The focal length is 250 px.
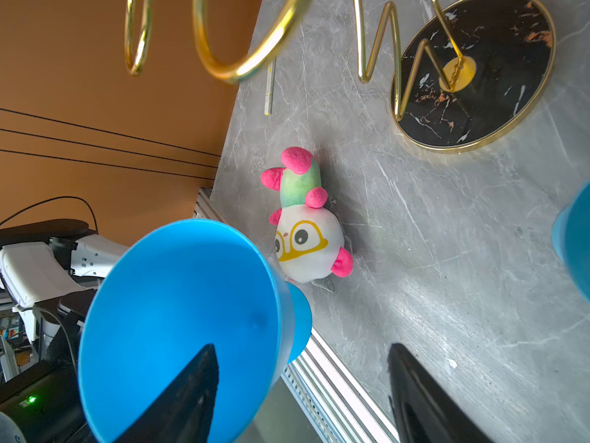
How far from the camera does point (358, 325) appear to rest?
37.4cm

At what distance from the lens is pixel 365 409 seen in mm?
367

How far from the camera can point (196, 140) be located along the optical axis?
68.6cm

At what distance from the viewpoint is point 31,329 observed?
0.316 meters

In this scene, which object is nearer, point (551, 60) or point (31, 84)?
point (551, 60)

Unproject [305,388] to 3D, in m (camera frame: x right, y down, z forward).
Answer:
(0.019, 0.275, 0.447)

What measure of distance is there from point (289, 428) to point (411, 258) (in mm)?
386

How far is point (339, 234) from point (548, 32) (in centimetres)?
28.1

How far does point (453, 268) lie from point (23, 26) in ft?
2.459

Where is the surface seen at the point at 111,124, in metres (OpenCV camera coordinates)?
(-0.407, -0.204, 0.561)

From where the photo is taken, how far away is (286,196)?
0.398 m

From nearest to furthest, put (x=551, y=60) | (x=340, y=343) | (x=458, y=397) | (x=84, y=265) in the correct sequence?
(x=551, y=60) < (x=458, y=397) < (x=340, y=343) < (x=84, y=265)

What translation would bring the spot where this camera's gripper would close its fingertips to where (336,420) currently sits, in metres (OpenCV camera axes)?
(0.064, 0.248, 0.307)

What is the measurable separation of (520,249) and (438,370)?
160 millimetres

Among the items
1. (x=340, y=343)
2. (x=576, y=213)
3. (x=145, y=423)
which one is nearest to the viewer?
(x=145, y=423)

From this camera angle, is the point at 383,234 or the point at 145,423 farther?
the point at 383,234

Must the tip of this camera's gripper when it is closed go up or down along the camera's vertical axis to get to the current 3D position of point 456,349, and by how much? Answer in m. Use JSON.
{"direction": "down", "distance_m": 0.089}

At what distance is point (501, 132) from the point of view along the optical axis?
0.794 feet

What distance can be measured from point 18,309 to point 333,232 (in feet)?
1.408

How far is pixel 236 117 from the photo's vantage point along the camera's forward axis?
0.626 meters

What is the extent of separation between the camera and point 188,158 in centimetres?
69.9

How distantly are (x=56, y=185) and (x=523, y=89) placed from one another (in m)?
0.810

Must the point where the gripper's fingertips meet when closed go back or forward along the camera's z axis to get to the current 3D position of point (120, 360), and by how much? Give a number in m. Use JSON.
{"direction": "forward", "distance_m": 0.026}

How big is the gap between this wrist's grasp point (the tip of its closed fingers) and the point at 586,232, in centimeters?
14.0

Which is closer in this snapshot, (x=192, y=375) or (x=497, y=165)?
(x=192, y=375)

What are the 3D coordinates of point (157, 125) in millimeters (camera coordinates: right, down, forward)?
(-335, -220, 614)

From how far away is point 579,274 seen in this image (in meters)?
0.110
